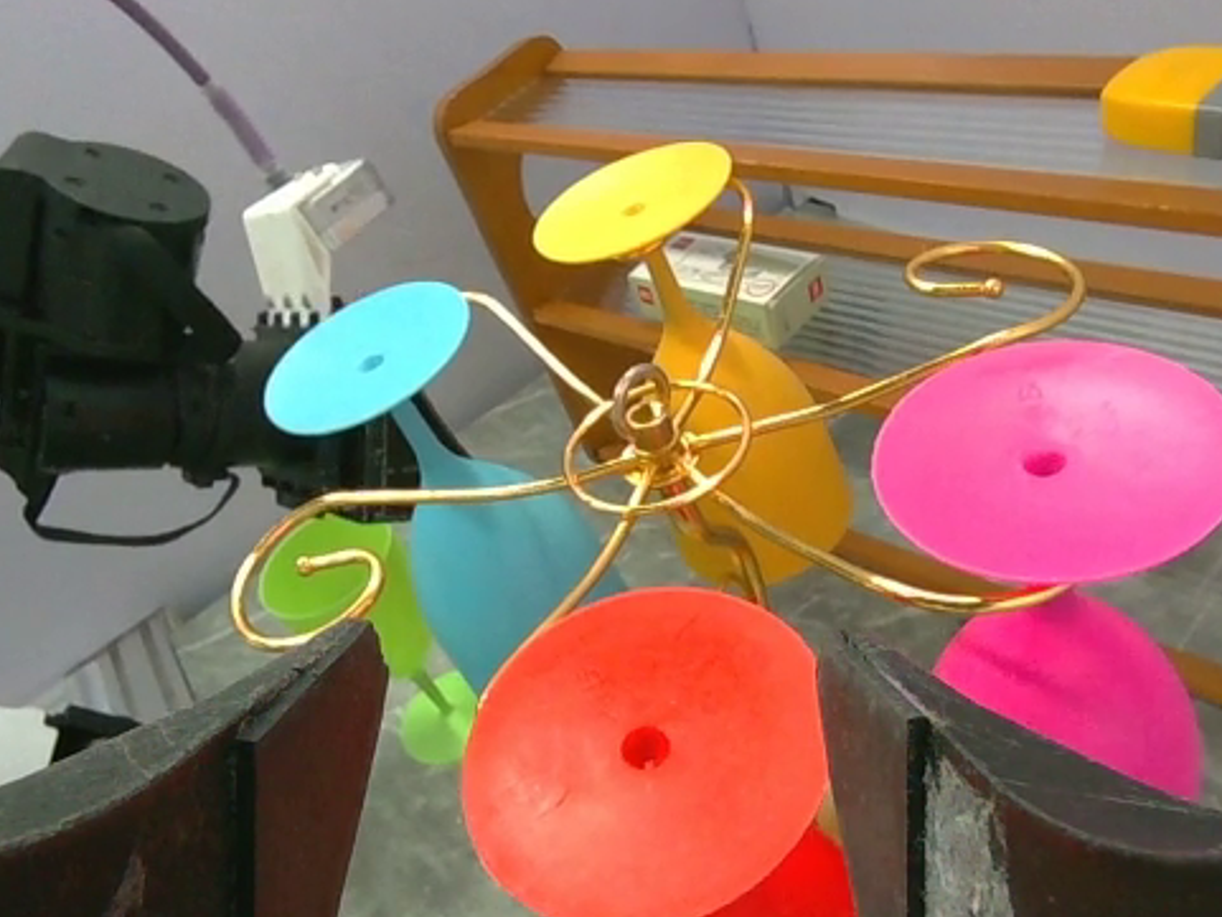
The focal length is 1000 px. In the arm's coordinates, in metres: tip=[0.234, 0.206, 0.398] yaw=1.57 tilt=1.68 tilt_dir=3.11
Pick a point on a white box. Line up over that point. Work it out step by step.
White box: pixel (786, 283)
Where the gripper would land: (716, 815)
Gap right in the picture ≈ 0.024 m
Gap up in the picture ≈ 0.403 m
Picture right, in the arm's axes = (cos(yaw), sin(yaw)) = (cos(1.57), sin(1.57)) = (0.001, 1.000)
Picture up, in the arm's axes = (-sin(yaw), cos(yaw)) = (-1.000, 0.001)
Move = gap right × picture right + gap up × picture up = 0.024 × (0.001, 1.000) + 0.403 × (-1.000, 0.001) = (-0.403, 0.024) m
Target = tip + move = (0.234, 0.206) + (-0.403, 0.024) = (-0.169, 0.230) m
Distance to move = √((-0.403)² + 0.024²) = 0.404 m
Lined up to begin with (within 0.02 m)? 0.404 ≥ 0.02, so no
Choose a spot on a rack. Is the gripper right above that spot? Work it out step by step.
Rack: pixel (994, 133)
Where the gripper would land: (716, 815)
Gap right in the picture ≈ 0.126 m
Gap up in the picture ≈ 0.321 m
Picture right, in the arm's axes = (cos(yaw), sin(yaw)) = (cos(1.57), sin(1.57)) = (0.001, 1.000)
Picture up, in the arm's axes = (-sin(yaw), cos(yaw)) = (-1.000, 0.001)
Move = gap right × picture right + gap up × picture up = 0.126 × (0.001, 1.000) + 0.321 × (-1.000, 0.001) = (-0.321, 0.126) m
Target = tip + move = (0.234, 0.206) + (-0.321, 0.126) = (-0.087, 0.332) m
Distance to move = √((-0.321)² + 0.126²) = 0.345 m
Lined up (within 0.02 m)? 0.345 ≥ 0.02, so no
